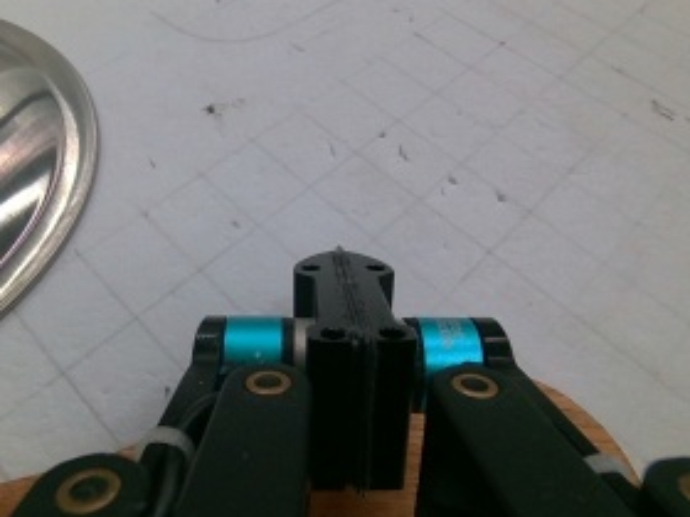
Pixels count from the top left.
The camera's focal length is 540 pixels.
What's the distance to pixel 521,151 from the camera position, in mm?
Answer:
170
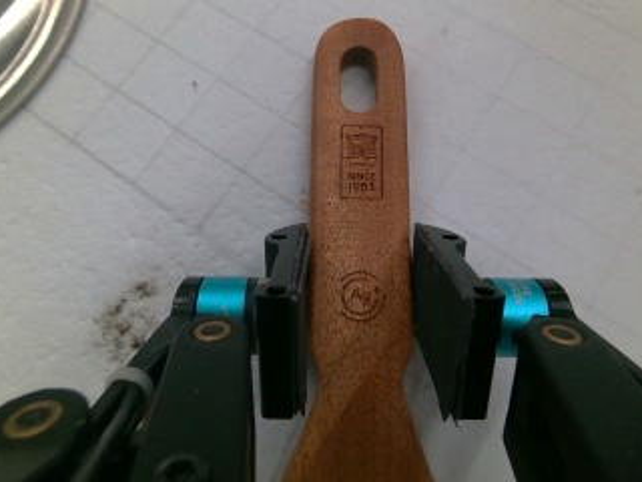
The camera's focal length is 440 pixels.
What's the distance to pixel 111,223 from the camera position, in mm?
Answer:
120
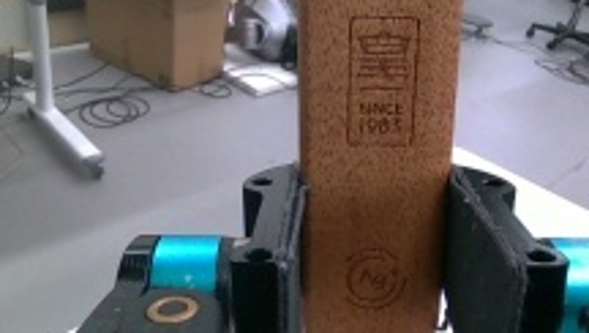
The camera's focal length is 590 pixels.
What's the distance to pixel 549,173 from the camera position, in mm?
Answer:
2316
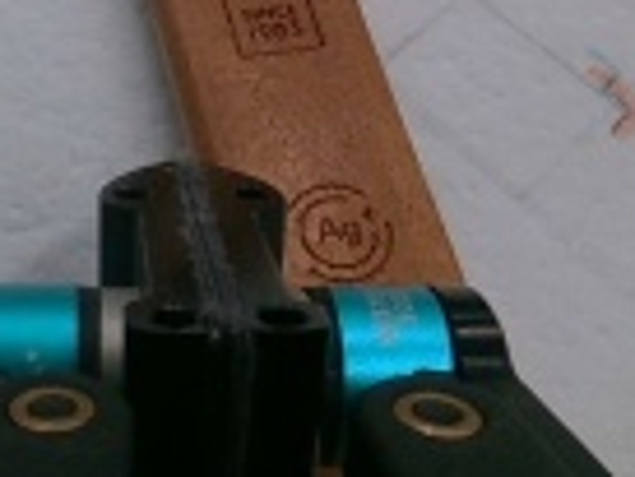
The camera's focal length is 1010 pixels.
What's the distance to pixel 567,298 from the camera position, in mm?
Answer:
127
